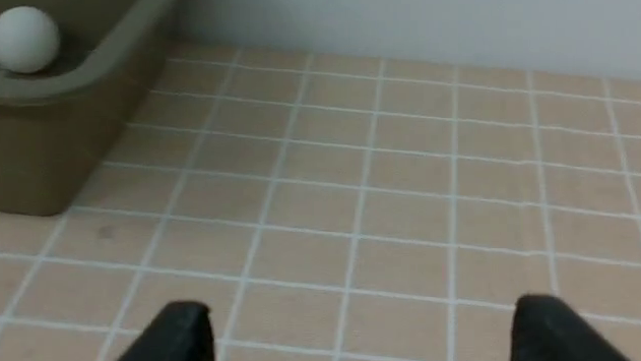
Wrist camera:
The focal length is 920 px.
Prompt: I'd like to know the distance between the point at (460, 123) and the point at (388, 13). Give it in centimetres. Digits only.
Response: 9.7

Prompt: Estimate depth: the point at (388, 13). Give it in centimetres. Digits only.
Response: 59.6

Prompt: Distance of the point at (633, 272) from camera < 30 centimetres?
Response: No.

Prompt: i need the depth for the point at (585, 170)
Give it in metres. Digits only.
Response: 0.514

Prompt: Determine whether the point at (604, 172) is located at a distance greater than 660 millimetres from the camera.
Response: No.

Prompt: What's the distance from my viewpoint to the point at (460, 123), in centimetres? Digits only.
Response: 54.9

